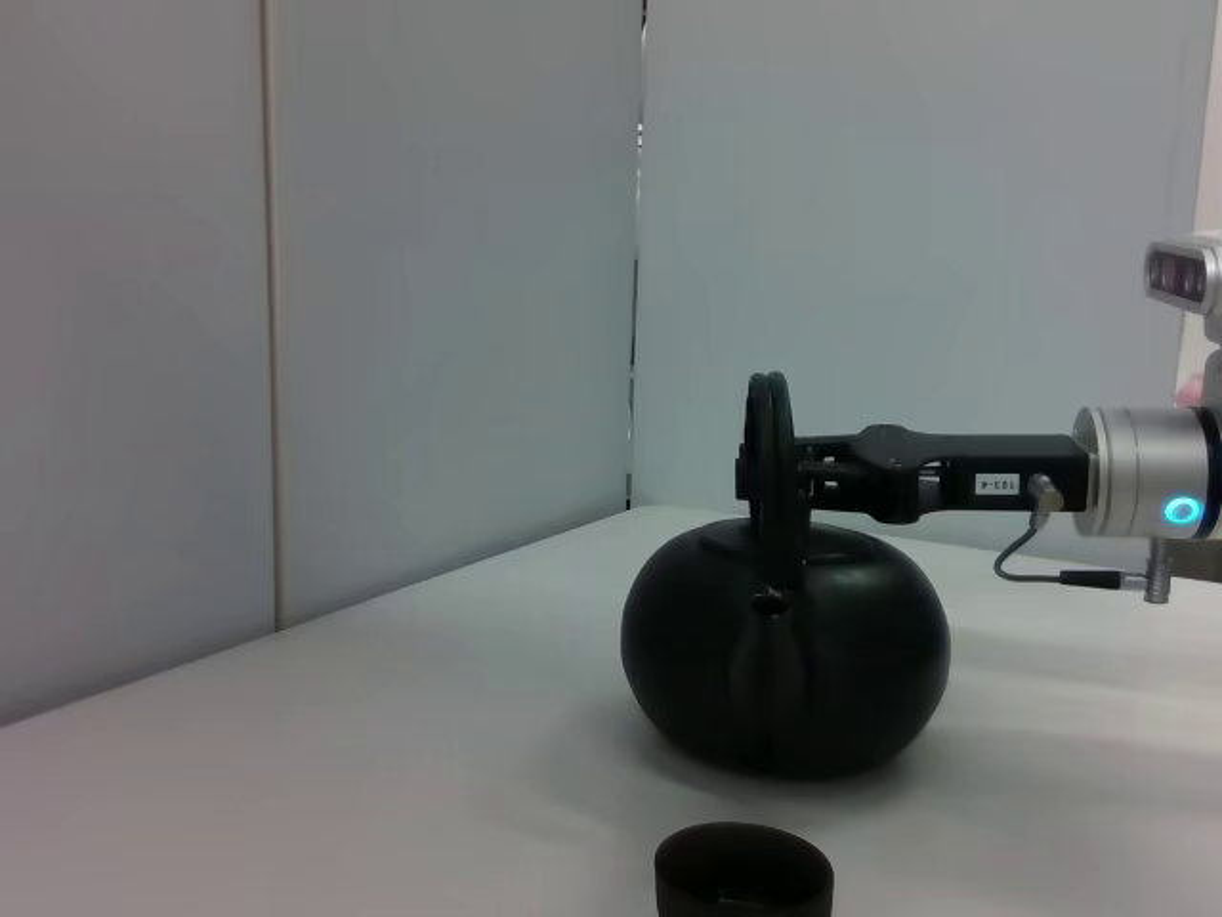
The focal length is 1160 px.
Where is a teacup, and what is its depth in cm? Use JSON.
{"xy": [743, 881], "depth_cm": 35.9}
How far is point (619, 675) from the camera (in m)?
0.569
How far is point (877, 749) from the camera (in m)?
0.445
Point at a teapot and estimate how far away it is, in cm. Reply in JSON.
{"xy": [783, 652], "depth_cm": 40.9}
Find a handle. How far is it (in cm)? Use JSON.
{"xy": [764, 461], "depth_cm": 44.0}
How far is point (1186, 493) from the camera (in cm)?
44.1
